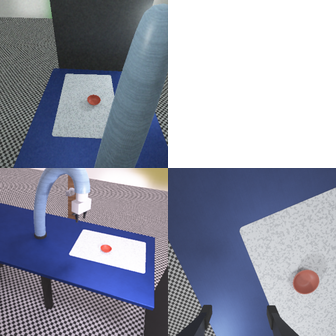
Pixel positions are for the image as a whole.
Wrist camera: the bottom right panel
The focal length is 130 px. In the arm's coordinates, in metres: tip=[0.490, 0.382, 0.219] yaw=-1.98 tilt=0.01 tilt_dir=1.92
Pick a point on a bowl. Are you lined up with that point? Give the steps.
Bowl: at (305, 282)
Going straight down, the gripper lands at: (242, 253)
Offset right in the picture ≈ 0.202 m
Offset up in the picture ≈ -0.088 m
Picture right, in the arm's axes = (cos(yaw), sin(yaw)) = (cos(-1.98), sin(-1.98)) = (-0.398, -0.917)
Picture up, in the arm's axes = (-sin(yaw), cos(yaw)) = (0.917, -0.398)
Move = offset right * picture right + offset up * picture up = 0.202 * (-0.398, -0.917) + (-0.088) * (0.917, -0.398) = (-0.161, -0.150) m
Goal = tip + move = (0.490, 0.382) + (-0.161, -0.150) = (0.329, 0.232) m
Distance to move = sqrt((-0.161)^2 + (-0.150)^2) = 0.220 m
Lined up (within 0.02 m)? 0.220 >= 0.02, so no
